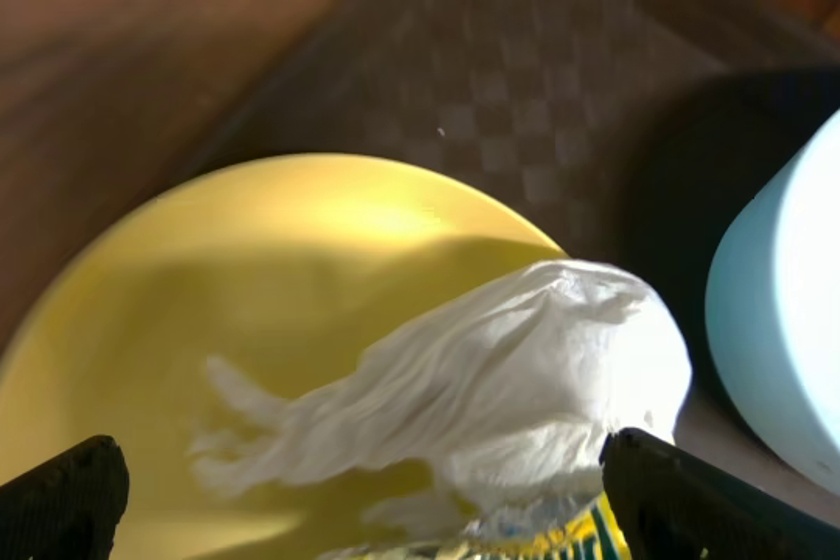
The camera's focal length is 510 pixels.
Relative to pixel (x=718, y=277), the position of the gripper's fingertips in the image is lower.
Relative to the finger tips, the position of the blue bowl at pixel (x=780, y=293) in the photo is higher.
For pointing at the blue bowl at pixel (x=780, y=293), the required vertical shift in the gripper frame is up.
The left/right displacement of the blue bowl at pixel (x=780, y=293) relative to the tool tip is 0.090 metres to the right.
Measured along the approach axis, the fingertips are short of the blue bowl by 0.023 metres.
